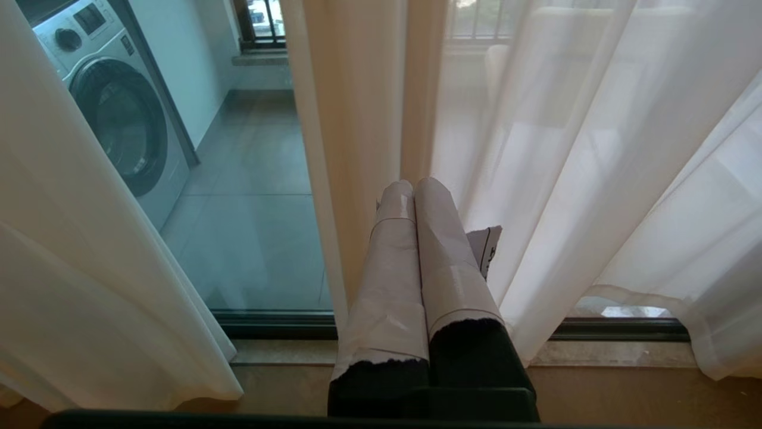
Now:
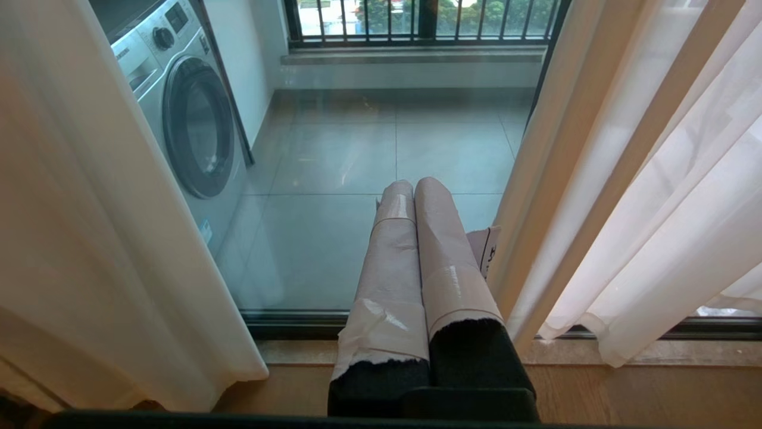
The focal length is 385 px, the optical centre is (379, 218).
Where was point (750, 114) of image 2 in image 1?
[574, 124]
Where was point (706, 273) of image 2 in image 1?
[576, 277]
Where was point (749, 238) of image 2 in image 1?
[600, 242]
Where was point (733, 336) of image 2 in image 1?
[641, 337]
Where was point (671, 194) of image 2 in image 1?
[528, 200]
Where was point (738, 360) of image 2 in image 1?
[642, 360]
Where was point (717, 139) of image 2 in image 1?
[552, 147]
